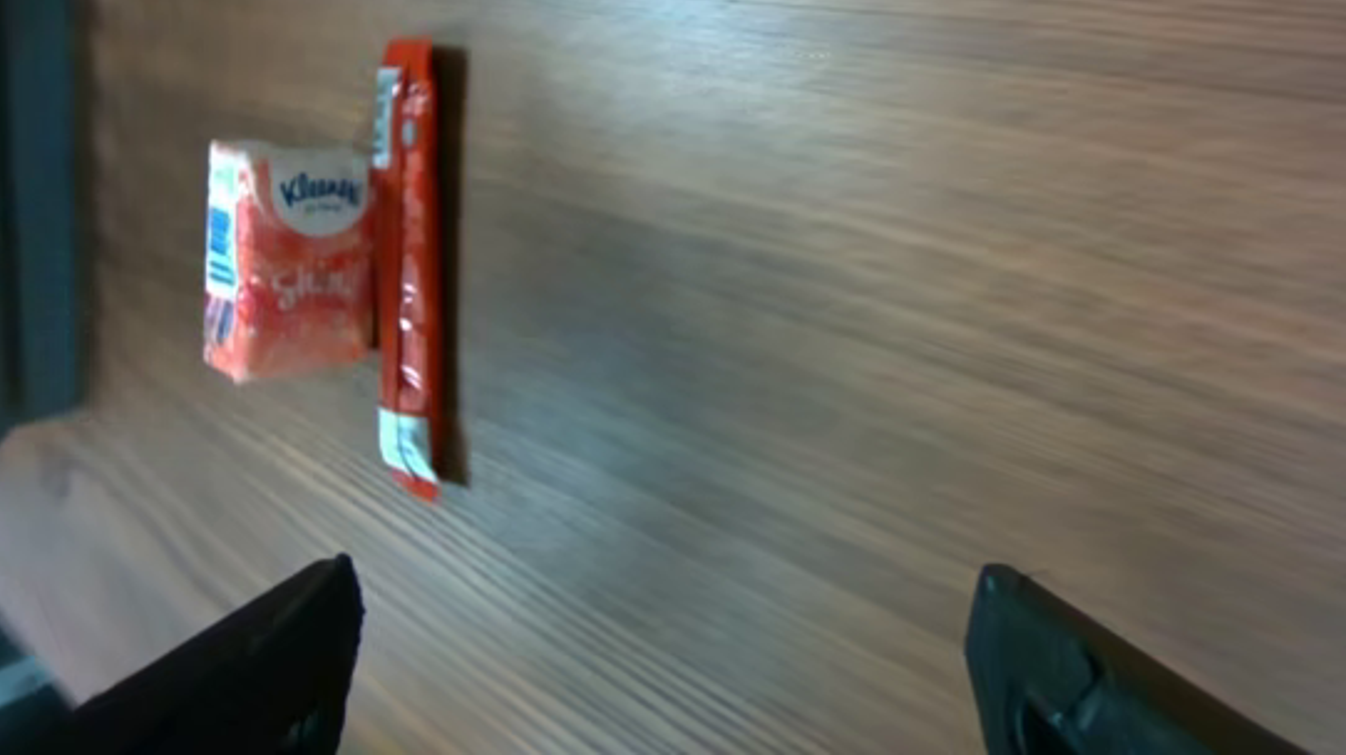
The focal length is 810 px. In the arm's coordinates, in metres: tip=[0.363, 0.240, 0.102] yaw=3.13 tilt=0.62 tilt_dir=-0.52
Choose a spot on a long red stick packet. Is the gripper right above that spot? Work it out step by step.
Long red stick packet: pixel (413, 418)
Where the gripper would land: (918, 398)
Error right in the image ≈ -0.166 m
Error up in the image ≈ -0.029 m
Image right, in the arm's axes = (cos(yaw), sin(yaw)) = (cos(3.13), sin(3.13)) = (-1.000, 0.012)
Image up, in the arm's axes = (-sin(yaw), cos(yaw)) = (-0.012, -1.000)
Move = error right × image right + error up × image up = -0.166 × (-1.000, 0.012) + (-0.029) × (-0.012, -1.000) = (0.166, 0.027) m
Goal = tip + move = (0.363, 0.240) + (0.166, 0.027) = (0.529, 0.267) m
Distance to move = √(0.166² + 0.027²) = 0.168 m
Lined up (within 0.02 m)? 0.168 ≥ 0.02, so no
